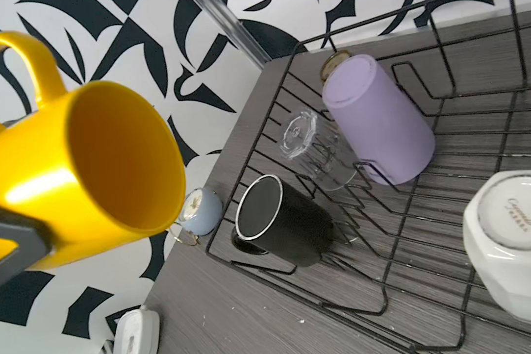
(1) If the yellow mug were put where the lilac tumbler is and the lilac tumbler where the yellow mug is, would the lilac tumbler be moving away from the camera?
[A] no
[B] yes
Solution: A
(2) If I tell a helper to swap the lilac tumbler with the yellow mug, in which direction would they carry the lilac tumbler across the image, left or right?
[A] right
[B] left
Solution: B
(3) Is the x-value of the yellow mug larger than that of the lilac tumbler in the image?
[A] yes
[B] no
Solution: B
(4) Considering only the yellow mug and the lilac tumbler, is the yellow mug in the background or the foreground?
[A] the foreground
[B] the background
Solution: A
